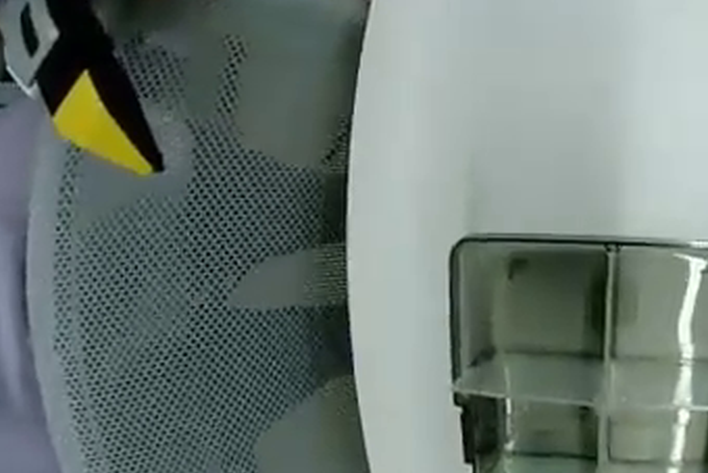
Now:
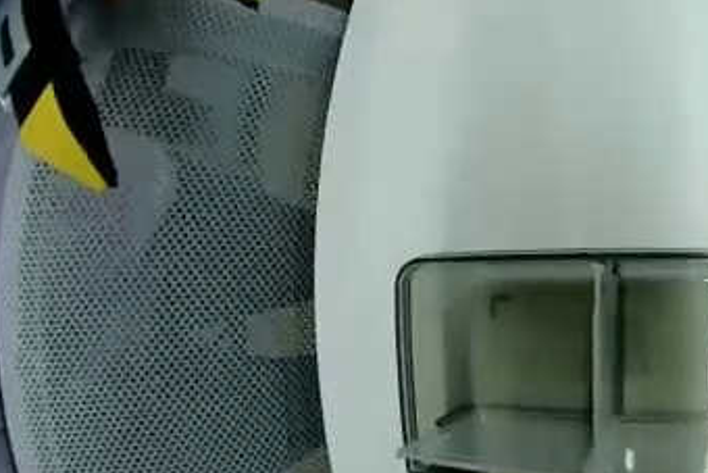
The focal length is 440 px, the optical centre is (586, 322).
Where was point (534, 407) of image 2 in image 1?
[543, 352]
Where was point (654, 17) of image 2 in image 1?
[654, 30]
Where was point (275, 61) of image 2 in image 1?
[303, 43]
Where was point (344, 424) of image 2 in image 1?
[374, 369]
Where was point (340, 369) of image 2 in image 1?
[371, 322]
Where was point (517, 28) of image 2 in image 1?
[534, 30]
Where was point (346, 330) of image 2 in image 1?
[378, 288]
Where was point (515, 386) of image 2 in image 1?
[528, 333]
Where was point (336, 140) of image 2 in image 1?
[365, 120]
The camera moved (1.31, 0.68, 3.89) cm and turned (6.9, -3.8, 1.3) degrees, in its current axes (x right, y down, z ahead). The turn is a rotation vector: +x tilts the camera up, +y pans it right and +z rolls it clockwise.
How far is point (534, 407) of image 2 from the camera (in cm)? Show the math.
Match in image 1: (543, 352)
Lens distortion: small
Without the rotation = (543, 352) rotated by (-6.9, 3.8, -1.3) degrees = (573, 406)
Parallax in x = 573 − 534 = 39 px
Pixels from centre = 573 − 586 = -13 px
Depth = (focal length × move right − pixels from centre × move ahead) ÷ parallax = (440 × 1.31 − (-13) × 3.89) ÷ 39 = (576.4 − (-50.57)) ÷ 39 = 626.97 ÷ 39 = 16.1 cm
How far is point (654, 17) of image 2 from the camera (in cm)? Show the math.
Match in image 1: (654, 30)
Lens distortion: too large to triangulate
Estimated depth ≈ 14.4 cm
